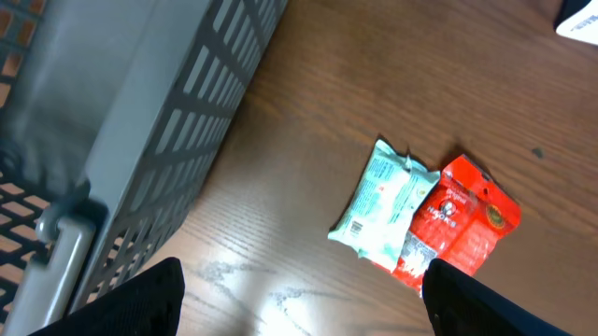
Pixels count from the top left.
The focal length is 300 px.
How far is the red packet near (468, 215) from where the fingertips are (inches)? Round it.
12 inches
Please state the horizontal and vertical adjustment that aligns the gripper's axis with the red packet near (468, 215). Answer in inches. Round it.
right by 7 inches / down by 5 inches
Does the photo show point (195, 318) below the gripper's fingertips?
yes
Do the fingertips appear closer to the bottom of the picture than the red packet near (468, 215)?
yes
